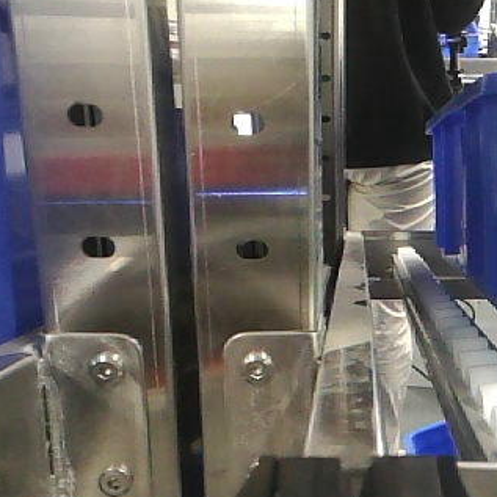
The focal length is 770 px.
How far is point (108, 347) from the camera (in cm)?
30.4
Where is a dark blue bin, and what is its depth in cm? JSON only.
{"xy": [483, 162], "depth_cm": 55.6}
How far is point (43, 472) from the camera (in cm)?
31.1
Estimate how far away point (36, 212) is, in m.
0.297
